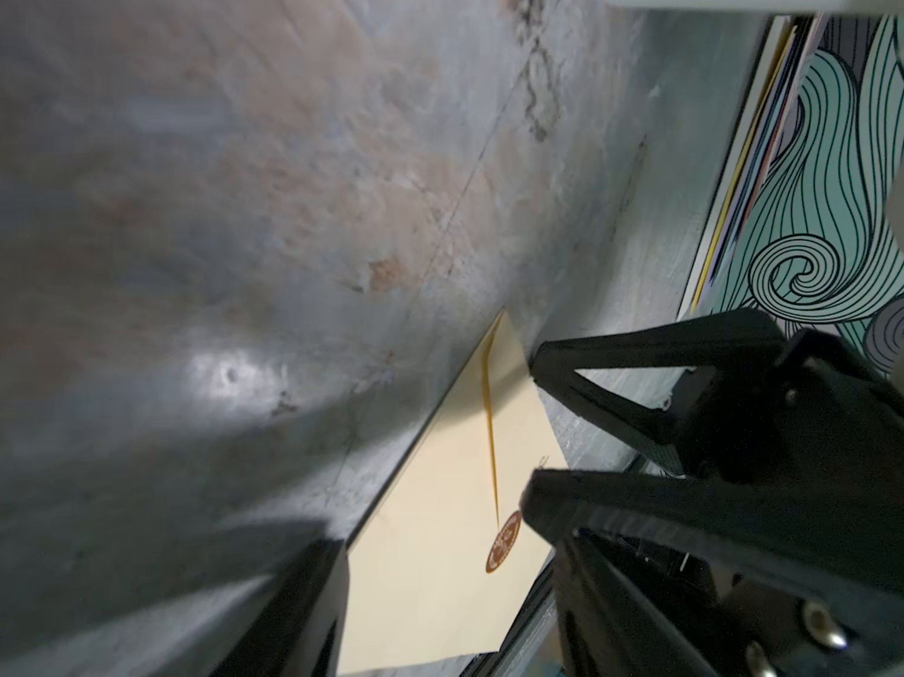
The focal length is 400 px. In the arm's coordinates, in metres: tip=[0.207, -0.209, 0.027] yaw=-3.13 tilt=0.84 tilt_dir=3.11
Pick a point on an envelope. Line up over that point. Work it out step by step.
Envelope: at (446, 553)
Spot straight below the gripper: (386, 496)
Offset right in the image ≈ 0.025 m
Offset up in the image ≈ -0.054 m
Image right, in the arm's axes = (cos(yaw), sin(yaw)) = (cos(-3.13), sin(-3.13)) = (-1.000, -0.012)
Image up, in the arm's axes = (-sin(yaw), cos(yaw)) = (0.012, -1.000)
Move = offset right × image right + offset up × image up = 0.025 × (-1.000, -0.012) + (-0.054) × (0.012, -1.000) = (-0.026, 0.054) m
New position = tip + move = (0.207, -0.209) + (-0.026, 0.054) = (0.181, -0.155) m
Distance to move = √((-0.026)² + 0.054²) = 0.060 m
Already lined up (within 0.02 m)? 0.060 ≥ 0.02, so no
